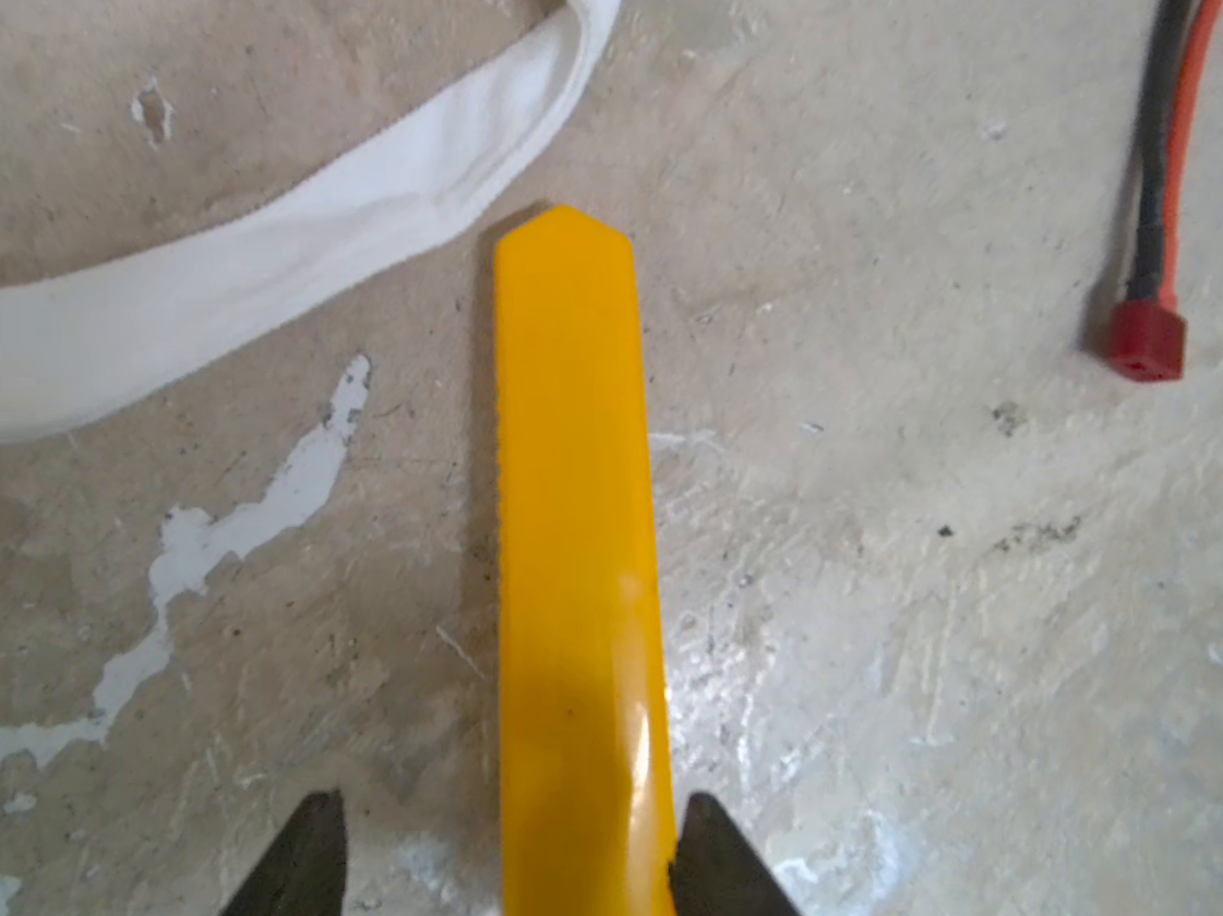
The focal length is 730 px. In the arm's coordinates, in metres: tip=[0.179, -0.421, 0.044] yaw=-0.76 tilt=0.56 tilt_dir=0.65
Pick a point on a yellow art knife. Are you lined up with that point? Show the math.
Yellow art knife: at (576, 634)
Spot straight below the gripper: (510, 806)
Offset right in the image ~ 0.010 m
Offset up in the image ~ 0.022 m
Image right, in the arm's axes = (cos(yaw), sin(yaw)) = (cos(-0.76), sin(-0.76)) = (0.725, -0.689)
Image up, in the arm's axes = (-sin(yaw), cos(yaw)) = (0.689, 0.725)
Move = offset right * image right + offset up * image up = 0.010 * (0.725, -0.689) + 0.022 * (0.689, 0.725) = (0.022, 0.009) m
Target = tip + move = (0.179, -0.421) + (0.022, 0.009) = (0.201, -0.412) m
Length of the move = sqrt(0.022**2 + 0.009**2) = 0.024 m
Lined up (within 0.02 m)? 0.024 >= 0.02, so no
